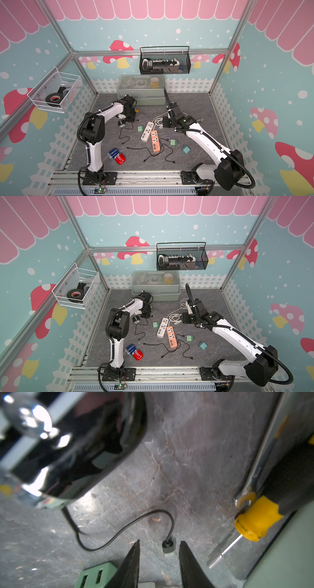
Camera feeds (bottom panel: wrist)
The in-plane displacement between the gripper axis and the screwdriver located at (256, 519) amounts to 0.094 m right and 0.015 m up.
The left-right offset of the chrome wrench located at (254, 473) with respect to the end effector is 0.082 m right.
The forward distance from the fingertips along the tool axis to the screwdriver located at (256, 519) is 0.018 m.
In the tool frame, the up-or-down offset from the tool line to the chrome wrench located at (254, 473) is 0.055 m up.
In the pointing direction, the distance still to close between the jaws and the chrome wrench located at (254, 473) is 0.027 m.
